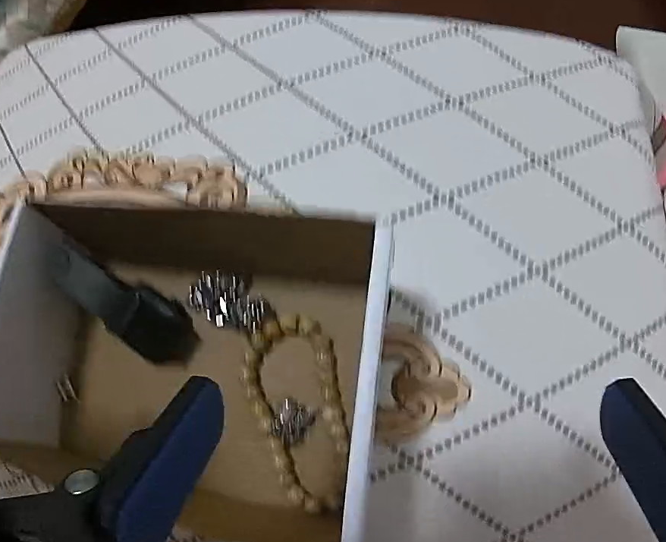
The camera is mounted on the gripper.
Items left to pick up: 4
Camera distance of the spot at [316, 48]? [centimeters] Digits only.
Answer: 29.0
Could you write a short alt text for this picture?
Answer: An open box holding a beaded bracelet and other small items sits on a table with a diamond-patterned cover.
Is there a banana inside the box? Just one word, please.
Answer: No
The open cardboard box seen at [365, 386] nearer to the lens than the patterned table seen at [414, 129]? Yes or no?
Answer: yes
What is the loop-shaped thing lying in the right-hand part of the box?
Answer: A beaded bracelet
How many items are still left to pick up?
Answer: 4 items
